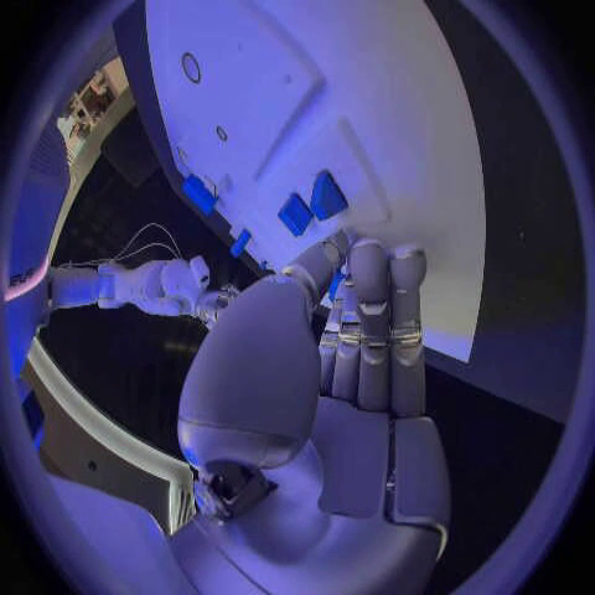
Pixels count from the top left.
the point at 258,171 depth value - 13 cm.
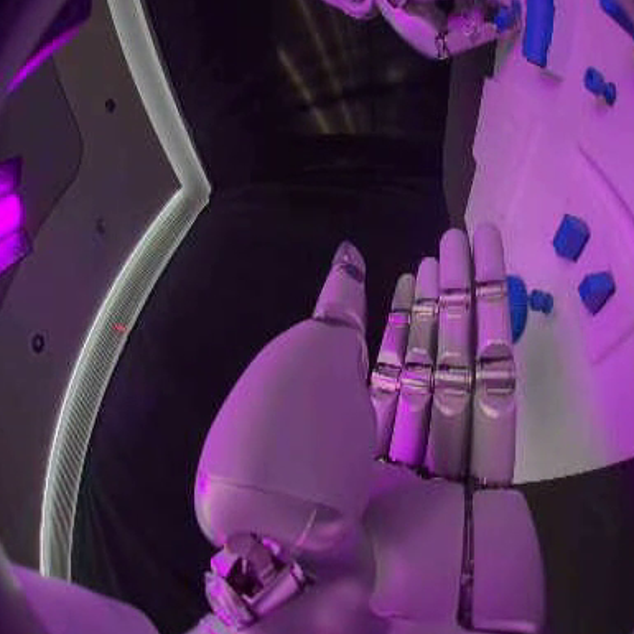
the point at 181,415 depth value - 85 cm.
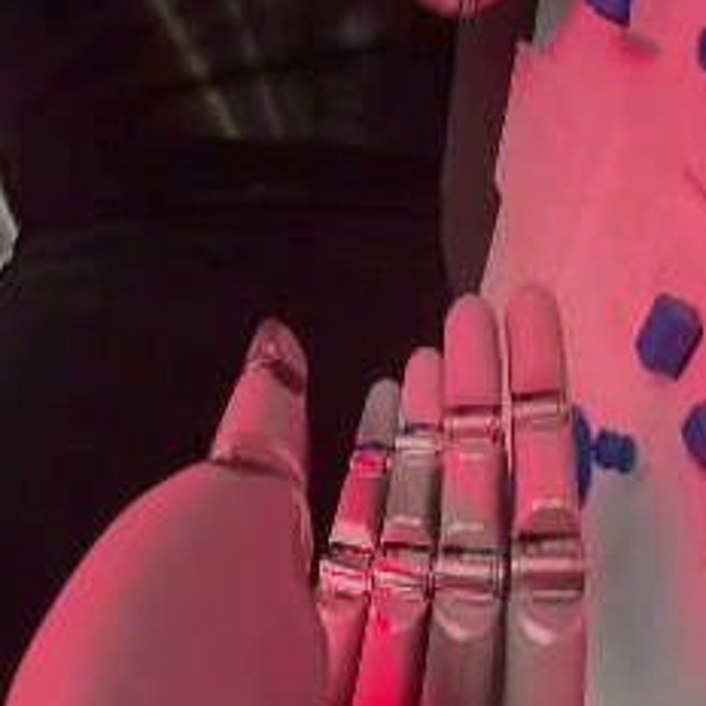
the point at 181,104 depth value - 121 cm.
